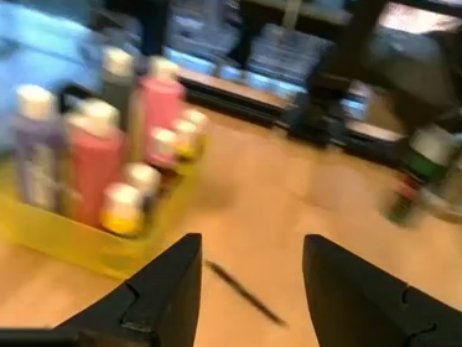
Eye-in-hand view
(1) Would turning the camera to the left make the tall pink bottle @ (95, 135) drift toward the edge of the frame? Return JSON.
Solution: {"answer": "no"}
(2) Is the tall pink bottle @ (95, 135) in the direction the gripper goes when it moves left in the camera image? Return JSON.
Solution: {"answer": "yes"}
